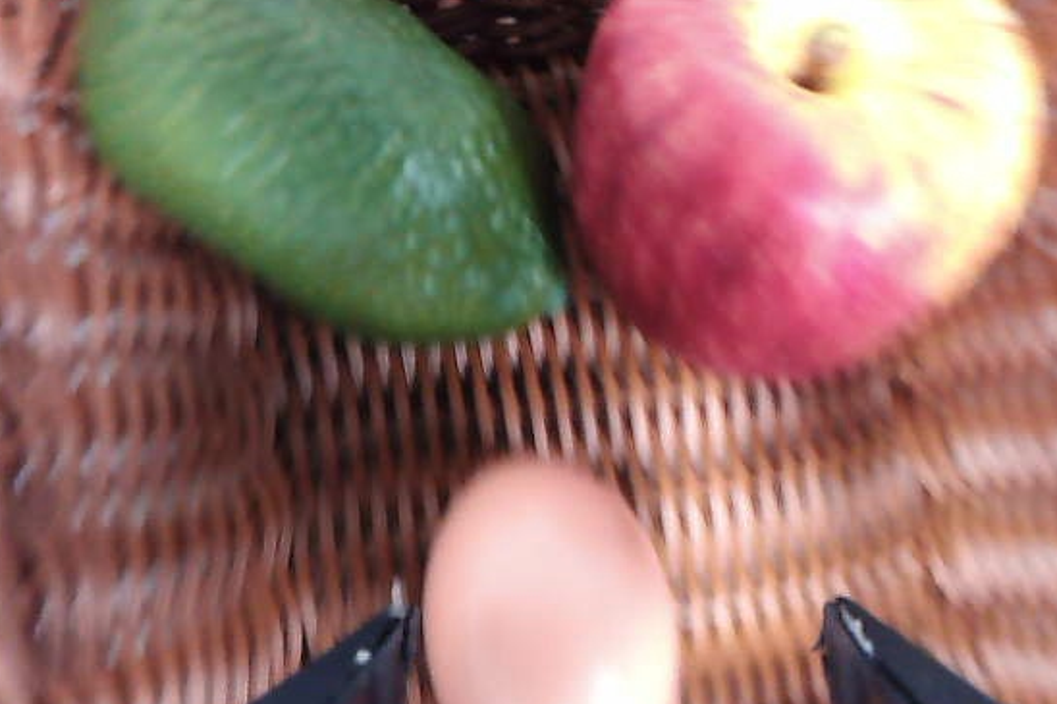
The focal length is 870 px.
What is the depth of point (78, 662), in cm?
12.9
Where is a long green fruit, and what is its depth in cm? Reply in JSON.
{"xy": [303, 137], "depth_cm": 12.8}
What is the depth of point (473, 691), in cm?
14.3
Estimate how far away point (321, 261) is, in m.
0.136
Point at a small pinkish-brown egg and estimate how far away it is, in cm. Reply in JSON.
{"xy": [550, 633], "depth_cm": 14.2}
